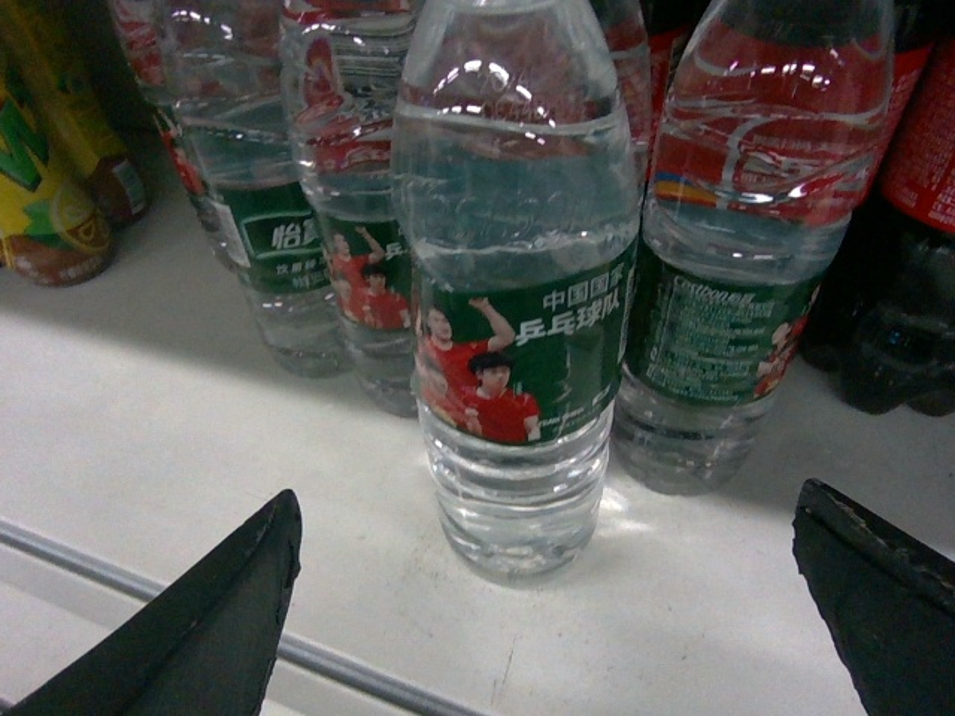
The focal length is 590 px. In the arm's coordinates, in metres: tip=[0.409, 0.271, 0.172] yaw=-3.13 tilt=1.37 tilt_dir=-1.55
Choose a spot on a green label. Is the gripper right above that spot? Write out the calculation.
Green label: pixel (711, 342)
Going straight down, the gripper lands: below the picture
Offset right in the picture: about 0.059 m
Offset up in the picture: about 0.091 m
Picture right, in the arm's axes = (cos(yaw), sin(yaw)) = (cos(-3.13), sin(-3.13)) = (-1.000, -0.012)
Picture up, in the arm's axes = (-sin(yaw), cos(yaw)) = (0.012, -1.000)
Move = offset right * picture right + offset up * picture up = 0.059 * (-1.000, -0.012) + 0.091 * (0.012, -1.000) = (-0.058, -0.092) m
New position = tip + move = (0.409, 0.271) + (-0.058, -0.092) = (0.351, 0.179) m
Distance to move = sqrt((-0.058)^2 + (-0.092)^2) = 0.109 m
Lined up (within 0.02 m)? 0.109 >= 0.02, so no
